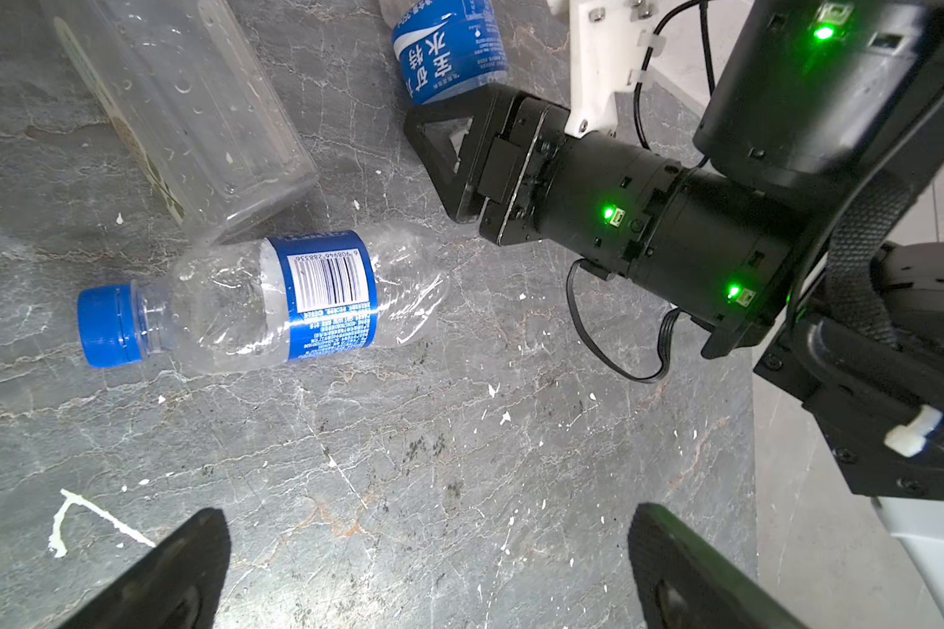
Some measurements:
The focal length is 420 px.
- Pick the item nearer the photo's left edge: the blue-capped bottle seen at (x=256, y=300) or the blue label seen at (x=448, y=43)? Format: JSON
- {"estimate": "the blue-capped bottle"}
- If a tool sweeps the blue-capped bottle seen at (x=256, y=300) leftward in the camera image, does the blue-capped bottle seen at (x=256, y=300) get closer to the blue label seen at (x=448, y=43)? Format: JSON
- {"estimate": "no"}
